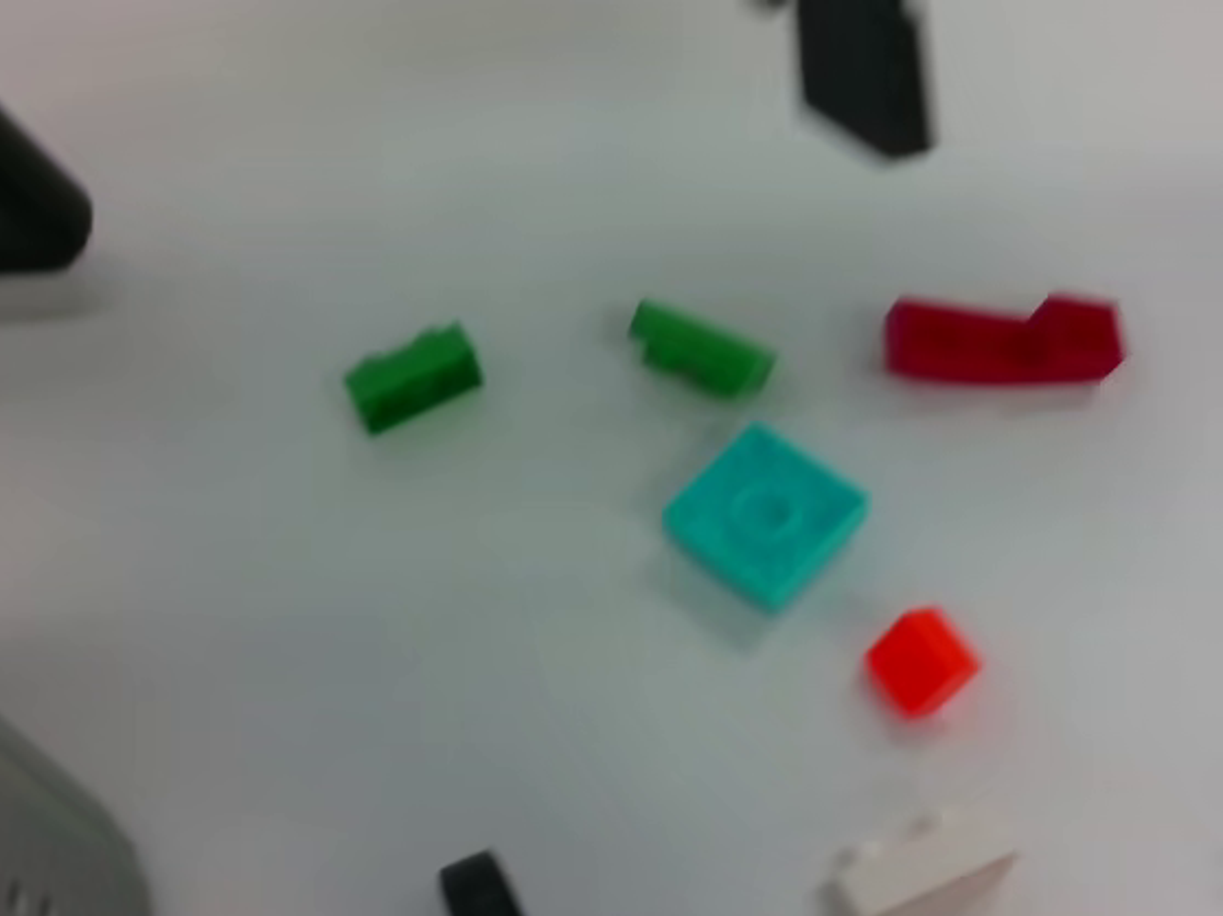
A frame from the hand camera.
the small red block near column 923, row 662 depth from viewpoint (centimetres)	26.2
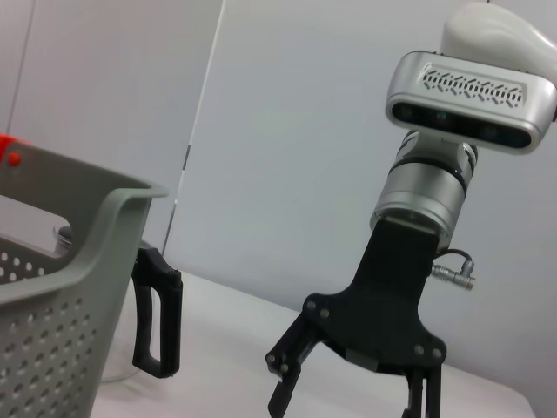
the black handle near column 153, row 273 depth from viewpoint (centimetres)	44.8
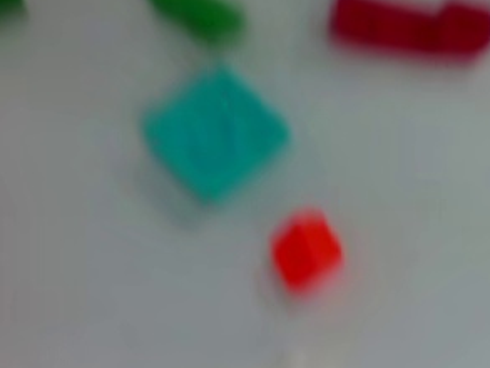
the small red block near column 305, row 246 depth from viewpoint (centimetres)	28.0
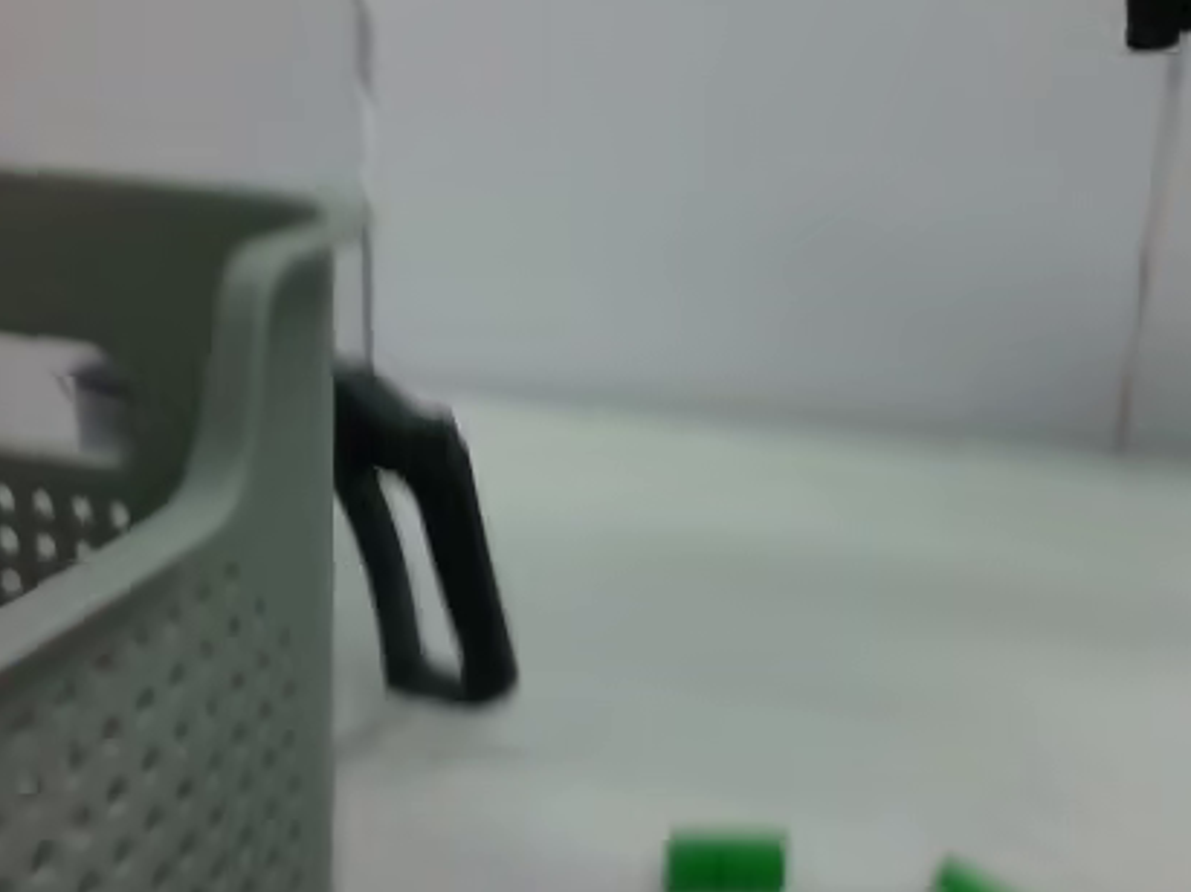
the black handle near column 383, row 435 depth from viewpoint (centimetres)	49.9
